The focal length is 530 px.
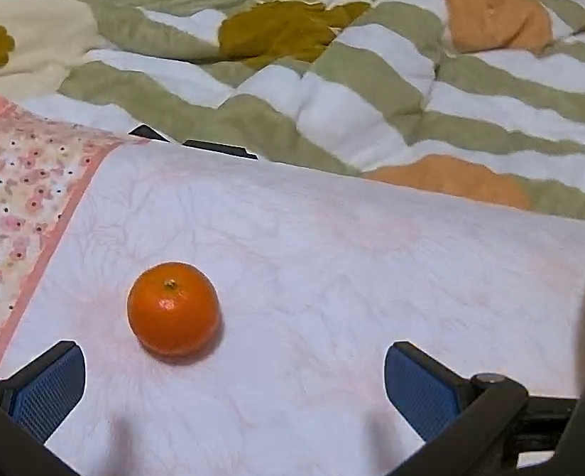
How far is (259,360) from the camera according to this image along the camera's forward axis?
0.713 feet

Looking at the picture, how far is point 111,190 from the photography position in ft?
0.844

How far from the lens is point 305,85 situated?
1.735 ft

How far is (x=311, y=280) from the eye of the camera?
24.2 cm

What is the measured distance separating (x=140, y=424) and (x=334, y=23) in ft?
1.963

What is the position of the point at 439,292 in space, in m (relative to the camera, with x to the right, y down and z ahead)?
(0.070, 0.026, 0.246)

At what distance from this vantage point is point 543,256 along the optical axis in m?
0.266

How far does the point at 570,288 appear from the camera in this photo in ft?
0.839

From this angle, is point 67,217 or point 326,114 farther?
point 326,114

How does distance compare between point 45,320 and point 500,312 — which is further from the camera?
point 500,312

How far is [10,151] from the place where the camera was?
26.4 cm

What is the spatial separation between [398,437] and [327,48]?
46.6 cm

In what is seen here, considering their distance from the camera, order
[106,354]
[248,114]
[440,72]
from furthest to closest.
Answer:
[440,72] → [248,114] → [106,354]

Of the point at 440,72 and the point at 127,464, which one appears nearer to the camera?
the point at 127,464

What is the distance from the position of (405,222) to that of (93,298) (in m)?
0.157

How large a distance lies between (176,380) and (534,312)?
174mm

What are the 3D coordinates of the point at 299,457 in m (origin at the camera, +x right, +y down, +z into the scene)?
(0.004, 0.086, 0.195)

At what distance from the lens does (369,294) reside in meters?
0.241

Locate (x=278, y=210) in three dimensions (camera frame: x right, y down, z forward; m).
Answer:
(-0.007, -0.014, 0.262)

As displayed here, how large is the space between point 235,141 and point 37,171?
0.245 metres

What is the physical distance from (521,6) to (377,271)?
705mm

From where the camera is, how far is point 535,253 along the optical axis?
26.7 cm

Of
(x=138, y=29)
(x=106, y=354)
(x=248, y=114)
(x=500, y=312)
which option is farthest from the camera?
(x=138, y=29)
